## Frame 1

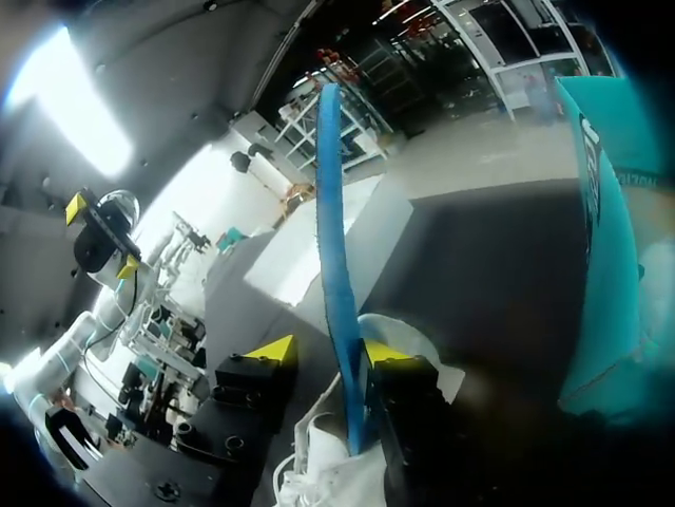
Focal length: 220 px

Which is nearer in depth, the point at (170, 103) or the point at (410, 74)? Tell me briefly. Should be the point at (170, 103).
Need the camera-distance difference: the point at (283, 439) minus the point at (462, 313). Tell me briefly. Roughly 3 centimetres farther from the camera.
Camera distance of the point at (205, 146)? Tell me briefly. Estimated at 383 centimetres.
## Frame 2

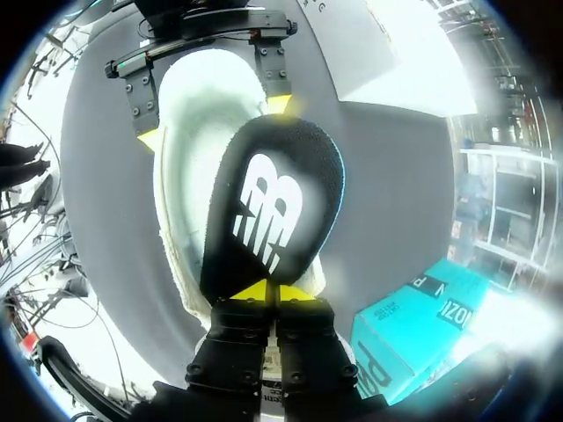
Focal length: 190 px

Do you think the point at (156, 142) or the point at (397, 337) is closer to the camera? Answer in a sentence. Pretty sure it's the point at (156, 142).
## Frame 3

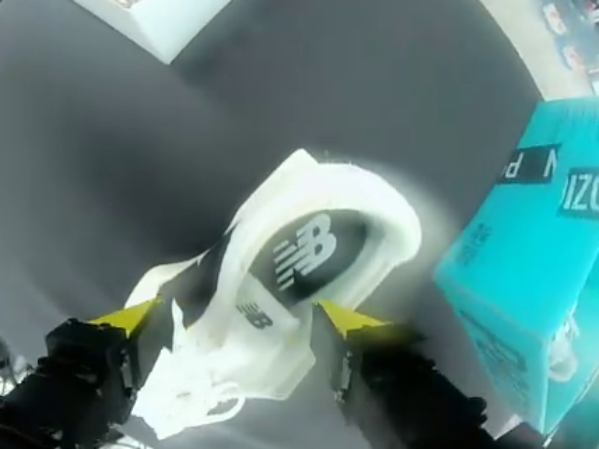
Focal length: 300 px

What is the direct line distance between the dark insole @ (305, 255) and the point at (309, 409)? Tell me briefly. Approximately 21 centimetres.
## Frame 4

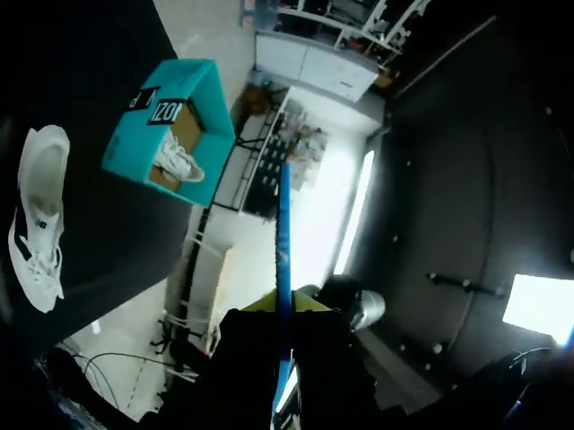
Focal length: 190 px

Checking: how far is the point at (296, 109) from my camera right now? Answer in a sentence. The camera is 309 centimetres from the point at (296, 109).
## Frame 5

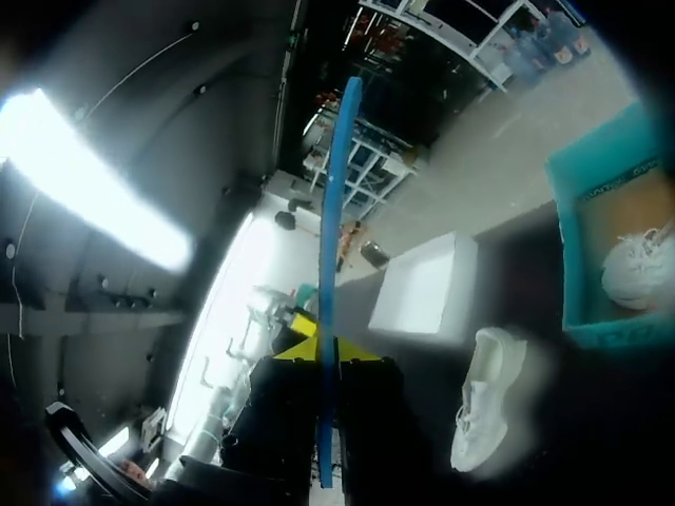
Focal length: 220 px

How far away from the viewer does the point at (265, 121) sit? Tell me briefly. Roughly 361 centimetres.
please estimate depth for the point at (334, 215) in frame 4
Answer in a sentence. That's 330 centimetres.
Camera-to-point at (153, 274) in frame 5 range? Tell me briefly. Roughly 297 centimetres from the viewpoint.
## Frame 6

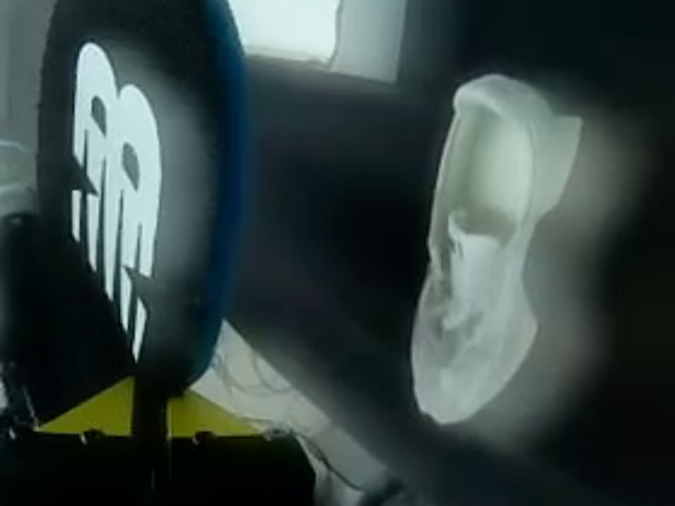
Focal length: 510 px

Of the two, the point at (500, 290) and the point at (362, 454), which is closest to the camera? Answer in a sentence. The closer one is the point at (500, 290).
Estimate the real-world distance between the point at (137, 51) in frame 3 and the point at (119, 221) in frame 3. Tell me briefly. Looks like 15 centimetres.
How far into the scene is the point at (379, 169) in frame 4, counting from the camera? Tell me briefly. 308 centimetres from the camera.
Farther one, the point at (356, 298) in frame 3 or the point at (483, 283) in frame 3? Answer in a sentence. That's the point at (483, 283) in frame 3.
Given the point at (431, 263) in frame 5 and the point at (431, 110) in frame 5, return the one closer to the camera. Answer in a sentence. I'd say the point at (431, 263) in frame 5.
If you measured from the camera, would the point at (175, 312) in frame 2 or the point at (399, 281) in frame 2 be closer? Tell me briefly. Should be the point at (175, 312) in frame 2.
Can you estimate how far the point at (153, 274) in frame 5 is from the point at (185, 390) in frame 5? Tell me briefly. 254 centimetres
